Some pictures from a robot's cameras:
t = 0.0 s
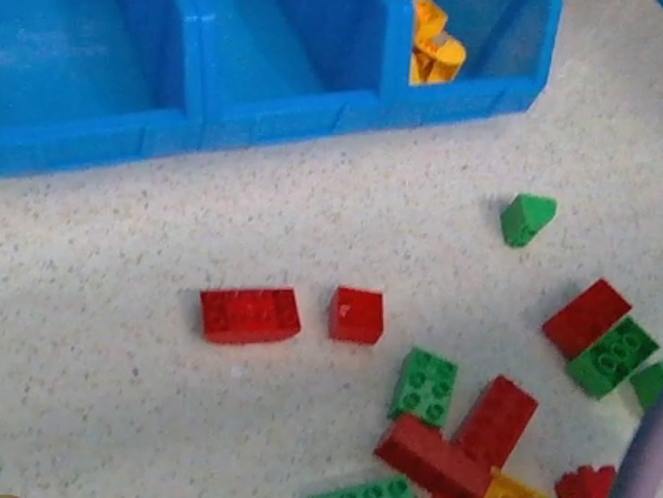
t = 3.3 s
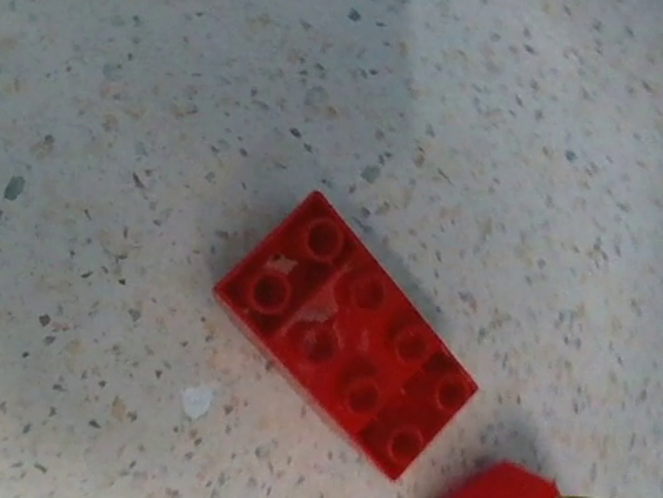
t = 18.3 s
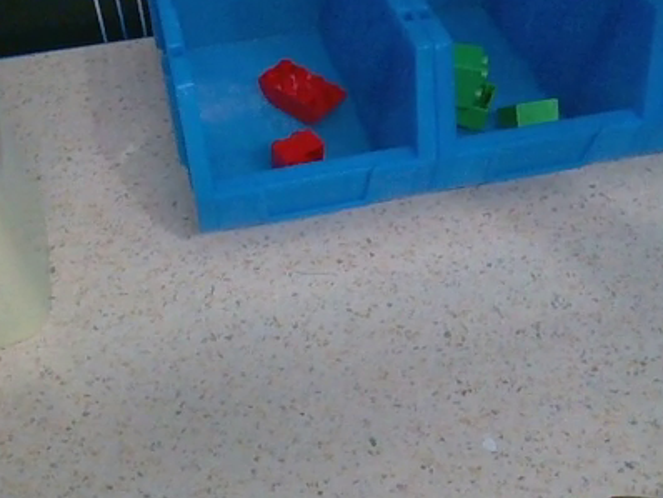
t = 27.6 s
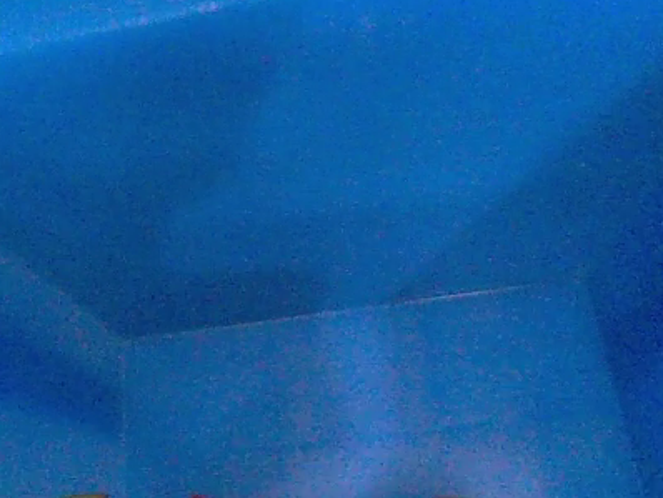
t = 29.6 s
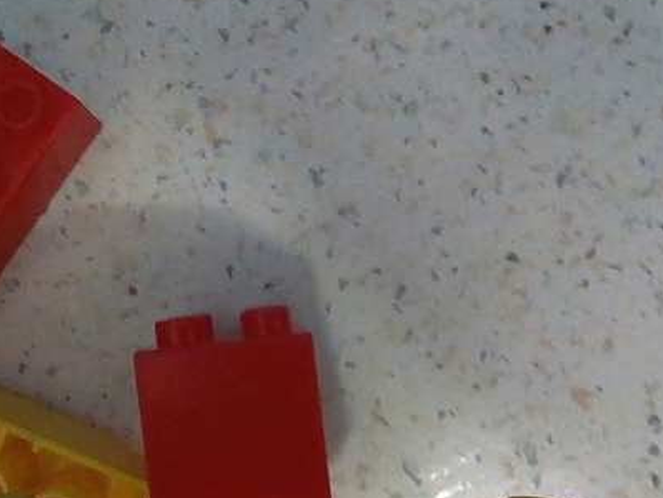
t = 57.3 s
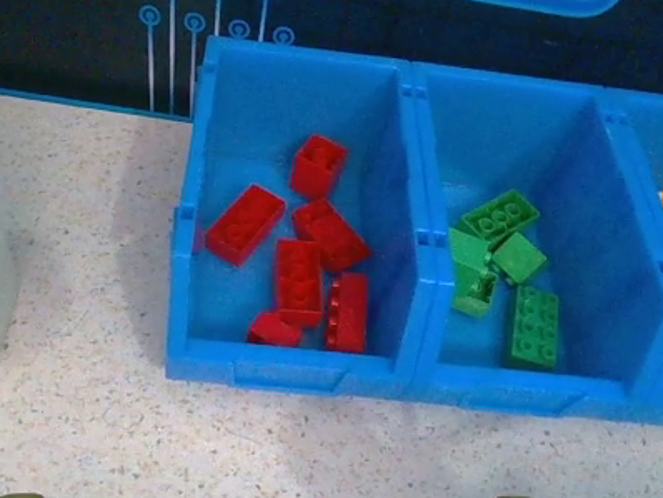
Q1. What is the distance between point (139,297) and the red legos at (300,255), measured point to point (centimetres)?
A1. 12.3 cm

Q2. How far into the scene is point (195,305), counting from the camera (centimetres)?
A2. 46.3 cm

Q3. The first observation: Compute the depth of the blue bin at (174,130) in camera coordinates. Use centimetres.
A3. 44.4 cm

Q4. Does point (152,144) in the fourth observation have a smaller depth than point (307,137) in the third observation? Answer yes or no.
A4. Yes

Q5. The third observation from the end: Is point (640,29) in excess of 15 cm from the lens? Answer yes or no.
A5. No

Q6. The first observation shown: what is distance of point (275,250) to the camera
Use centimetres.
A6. 47.1 cm

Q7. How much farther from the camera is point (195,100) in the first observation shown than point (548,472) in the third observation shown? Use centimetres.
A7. 8.8 cm

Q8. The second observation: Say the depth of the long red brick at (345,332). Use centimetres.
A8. 14.3 cm

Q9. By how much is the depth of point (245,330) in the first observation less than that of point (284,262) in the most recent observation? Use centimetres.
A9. 7.7 cm

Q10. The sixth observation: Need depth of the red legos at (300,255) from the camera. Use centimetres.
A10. 48.3 cm

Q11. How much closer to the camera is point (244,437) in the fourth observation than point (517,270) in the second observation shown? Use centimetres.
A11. 2.5 cm

